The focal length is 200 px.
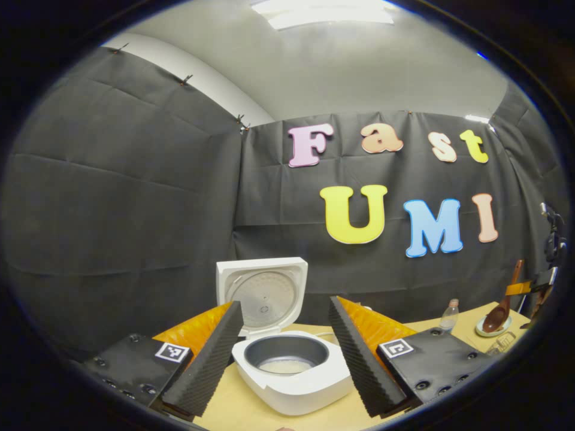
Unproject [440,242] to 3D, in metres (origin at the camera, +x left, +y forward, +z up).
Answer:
(-0.781, 0.737, -0.149)

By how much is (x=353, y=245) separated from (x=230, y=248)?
0.72m

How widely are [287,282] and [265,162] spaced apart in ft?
3.20

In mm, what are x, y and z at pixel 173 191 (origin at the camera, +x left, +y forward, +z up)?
(553, 807, 133)

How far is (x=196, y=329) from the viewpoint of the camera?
8.9cm

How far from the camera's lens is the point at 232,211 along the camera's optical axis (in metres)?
1.20

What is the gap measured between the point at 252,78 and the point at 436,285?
131.41 inches

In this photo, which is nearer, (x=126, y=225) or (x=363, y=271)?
(x=126, y=225)

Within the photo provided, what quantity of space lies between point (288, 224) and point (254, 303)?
64.3cm

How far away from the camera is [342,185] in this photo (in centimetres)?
101.0

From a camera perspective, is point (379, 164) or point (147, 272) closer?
point (147, 272)

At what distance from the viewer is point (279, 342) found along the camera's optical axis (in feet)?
1.49

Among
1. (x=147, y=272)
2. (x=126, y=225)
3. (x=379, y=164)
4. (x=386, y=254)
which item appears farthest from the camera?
(x=379, y=164)

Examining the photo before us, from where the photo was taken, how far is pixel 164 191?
75.4 centimetres

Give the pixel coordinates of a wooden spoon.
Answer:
(501,308)

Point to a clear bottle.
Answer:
(450, 316)

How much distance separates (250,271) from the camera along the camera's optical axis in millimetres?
459

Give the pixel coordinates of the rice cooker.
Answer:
[288,368]

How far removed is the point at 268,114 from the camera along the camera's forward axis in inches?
120.64

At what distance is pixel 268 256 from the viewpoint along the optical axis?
106.8 centimetres
